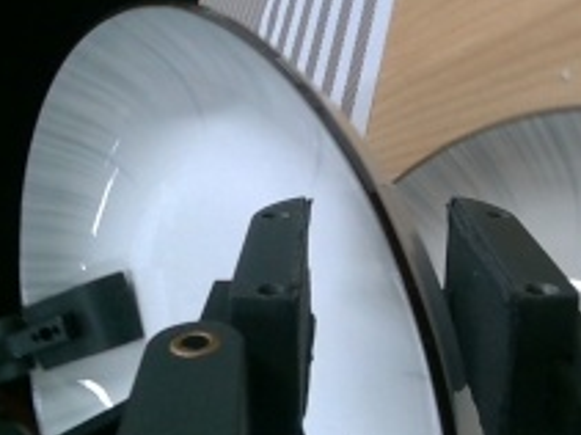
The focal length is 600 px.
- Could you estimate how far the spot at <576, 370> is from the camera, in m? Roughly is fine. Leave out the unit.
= 0.07
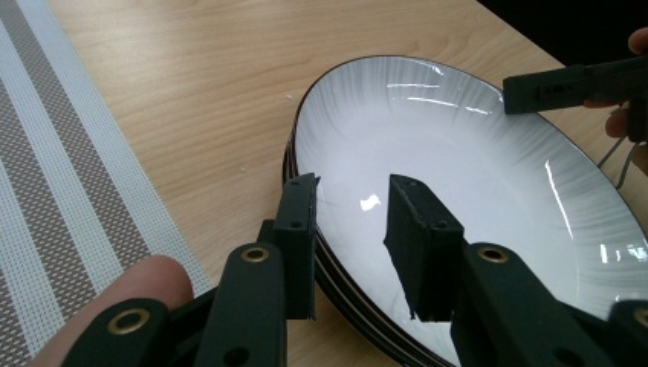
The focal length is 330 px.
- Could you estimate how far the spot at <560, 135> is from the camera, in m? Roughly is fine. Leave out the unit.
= 0.21
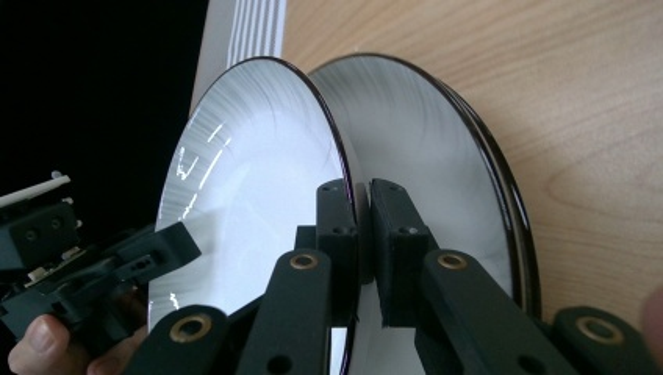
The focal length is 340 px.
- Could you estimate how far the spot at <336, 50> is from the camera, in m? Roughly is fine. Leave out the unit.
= 0.22
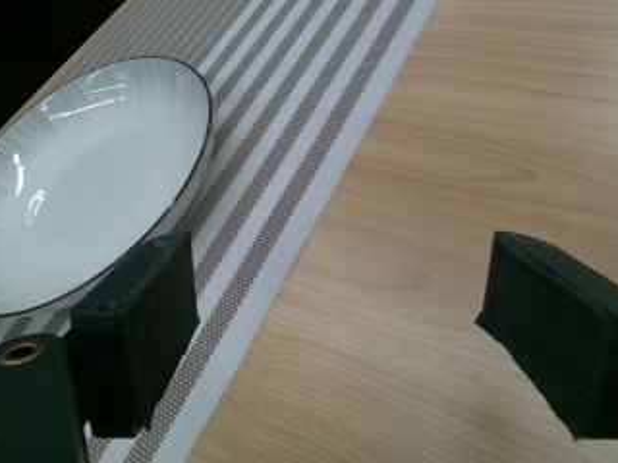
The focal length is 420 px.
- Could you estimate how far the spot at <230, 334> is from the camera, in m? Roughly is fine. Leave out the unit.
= 0.18
